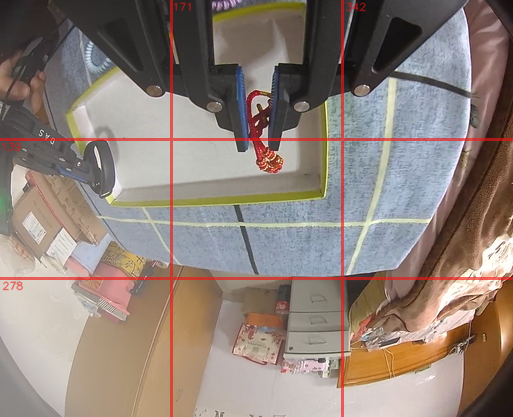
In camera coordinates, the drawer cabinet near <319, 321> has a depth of 38.8 inches.
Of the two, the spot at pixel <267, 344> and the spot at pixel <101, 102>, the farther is the spot at pixel <267, 344>.
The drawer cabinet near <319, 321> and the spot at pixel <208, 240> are 42.6 inches apart.
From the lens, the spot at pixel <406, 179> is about 6.5 inches away.
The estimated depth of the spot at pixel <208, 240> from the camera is 10.9 inches.
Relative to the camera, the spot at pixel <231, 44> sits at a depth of 4.7 inches.
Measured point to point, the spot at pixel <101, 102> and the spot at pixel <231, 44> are 6.7 inches apart.
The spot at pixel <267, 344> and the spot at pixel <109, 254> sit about 47.7 inches from each other.
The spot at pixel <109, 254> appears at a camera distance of 33.1 inches.
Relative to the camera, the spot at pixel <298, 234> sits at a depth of 9.5 inches.
